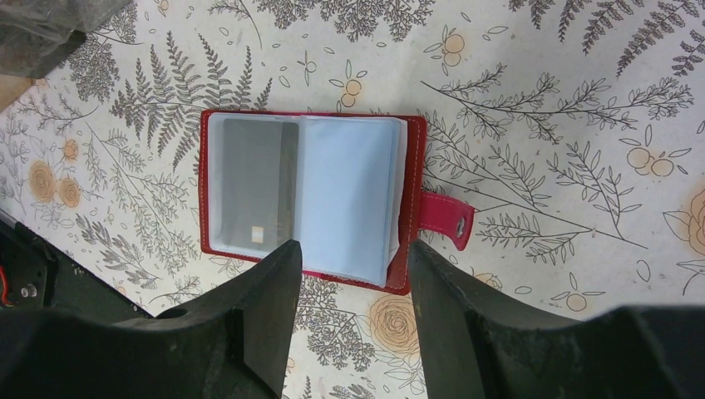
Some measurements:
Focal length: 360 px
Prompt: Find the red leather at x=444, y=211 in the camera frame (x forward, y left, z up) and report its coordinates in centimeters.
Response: (19.4, -4.8, -0.4)

